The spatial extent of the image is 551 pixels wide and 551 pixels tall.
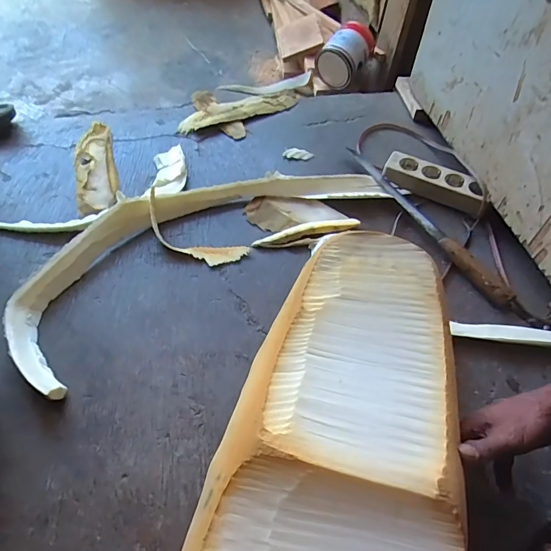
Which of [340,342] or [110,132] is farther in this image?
[110,132]

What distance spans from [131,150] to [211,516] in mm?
683

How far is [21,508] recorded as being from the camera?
1.558ft

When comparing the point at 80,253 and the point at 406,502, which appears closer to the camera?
the point at 406,502

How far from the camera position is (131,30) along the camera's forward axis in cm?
131.0

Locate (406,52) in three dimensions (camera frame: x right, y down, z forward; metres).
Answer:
(0.343, -0.583, 1.086)

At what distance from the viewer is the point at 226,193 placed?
0.742 m

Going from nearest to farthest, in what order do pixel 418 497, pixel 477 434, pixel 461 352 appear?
pixel 418 497
pixel 477 434
pixel 461 352

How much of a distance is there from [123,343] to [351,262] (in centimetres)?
34.2

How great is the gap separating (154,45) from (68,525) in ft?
4.133

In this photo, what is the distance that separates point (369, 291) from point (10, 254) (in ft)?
1.855

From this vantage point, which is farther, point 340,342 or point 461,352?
point 461,352

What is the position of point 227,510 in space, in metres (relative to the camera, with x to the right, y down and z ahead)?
(-0.044, 0.220, 0.386)

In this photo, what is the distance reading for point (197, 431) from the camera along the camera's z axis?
1.740 ft

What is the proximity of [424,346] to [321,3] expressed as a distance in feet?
4.030

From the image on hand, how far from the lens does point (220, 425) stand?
1.759ft

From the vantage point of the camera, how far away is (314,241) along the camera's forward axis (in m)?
0.706

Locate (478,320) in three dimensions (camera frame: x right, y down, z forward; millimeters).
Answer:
(320, 70, 652)

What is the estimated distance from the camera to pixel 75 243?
0.638m

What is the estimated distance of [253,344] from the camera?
601 millimetres

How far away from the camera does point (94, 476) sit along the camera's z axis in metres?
0.494

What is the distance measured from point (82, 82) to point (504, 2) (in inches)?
40.79

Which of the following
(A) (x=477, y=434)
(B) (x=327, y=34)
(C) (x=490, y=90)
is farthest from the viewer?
(B) (x=327, y=34)
